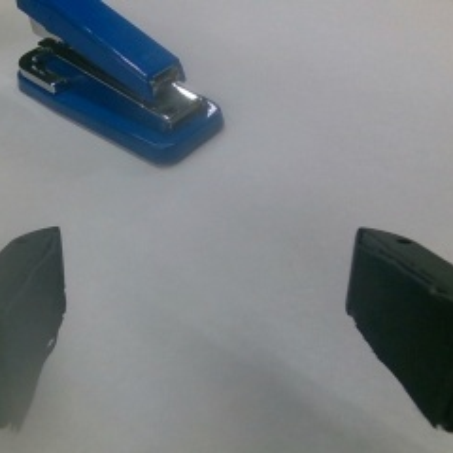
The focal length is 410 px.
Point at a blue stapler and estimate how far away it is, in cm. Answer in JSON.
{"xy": [99, 70], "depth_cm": 21.9}
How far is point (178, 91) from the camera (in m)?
0.207
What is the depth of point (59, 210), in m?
0.187
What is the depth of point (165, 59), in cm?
19.4
